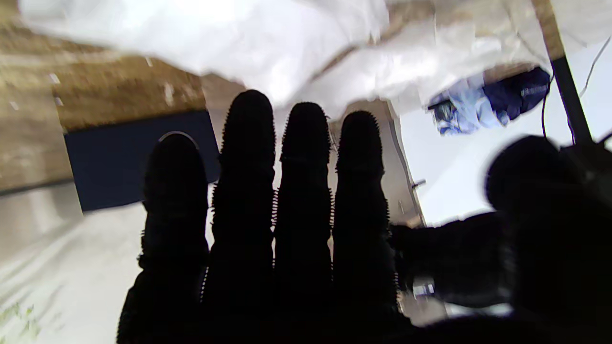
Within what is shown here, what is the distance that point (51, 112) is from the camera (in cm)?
19.1

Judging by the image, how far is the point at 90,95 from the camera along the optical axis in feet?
0.590

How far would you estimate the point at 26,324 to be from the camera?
1.395 feet

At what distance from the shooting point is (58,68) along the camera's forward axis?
0.141 m

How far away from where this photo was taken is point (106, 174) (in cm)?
23.1

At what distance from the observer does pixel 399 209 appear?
1022mm

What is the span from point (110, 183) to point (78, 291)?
397mm

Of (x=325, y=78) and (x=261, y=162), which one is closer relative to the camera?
(x=261, y=162)

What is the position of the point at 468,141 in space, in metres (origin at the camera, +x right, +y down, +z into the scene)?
(0.802, -0.137, 1.215)

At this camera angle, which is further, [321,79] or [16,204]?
[16,204]

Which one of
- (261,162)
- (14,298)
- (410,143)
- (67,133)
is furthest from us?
(410,143)

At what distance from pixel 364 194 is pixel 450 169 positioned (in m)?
1.304

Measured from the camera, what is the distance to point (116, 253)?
51.4cm

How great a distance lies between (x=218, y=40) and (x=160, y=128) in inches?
5.27

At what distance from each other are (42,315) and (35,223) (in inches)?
6.23

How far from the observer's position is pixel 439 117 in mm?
1234

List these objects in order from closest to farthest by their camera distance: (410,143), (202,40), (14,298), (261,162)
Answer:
(261,162) < (202,40) < (14,298) < (410,143)

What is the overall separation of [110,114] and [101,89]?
5.5 cm

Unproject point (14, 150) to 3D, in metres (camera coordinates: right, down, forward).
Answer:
(-0.270, -0.019, 0.244)

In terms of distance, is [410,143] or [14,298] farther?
[410,143]

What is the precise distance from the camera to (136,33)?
131mm

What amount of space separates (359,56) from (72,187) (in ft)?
1.806

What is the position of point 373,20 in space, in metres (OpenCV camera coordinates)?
(0.055, -0.109, 0.189)
